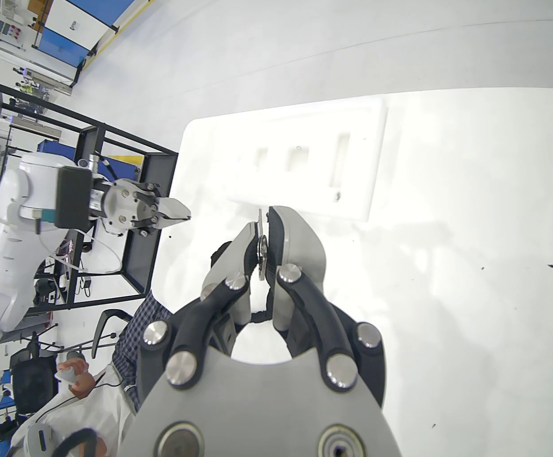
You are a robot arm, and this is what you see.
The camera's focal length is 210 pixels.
[request] Check whether the distance from the camera to the key located at x=260, y=244 exceeds 2.7 in.
[reply] Yes.
[request] Check whether the distance from the camera to point x=494, y=292 exceeds 30 in.
[reply] No.
[request] Check whether the distance from the camera to point x=311, y=256 exceeds 2 in.
[reply] Yes.
[request] Check whether the distance from the camera to point x=202, y=87 exceeds 50 in.
[reply] Yes.
[request] Check whether the distance from the camera to point x=418, y=69 exceeds 10 in.
[reply] Yes.
[request] Check whether the distance from the camera to point x=480, y=370 exceeds 30 in.
[reply] No.
[request] Does the camera see point x=106, y=115 from a shorter distance than point x=194, y=42?
[reply] No.
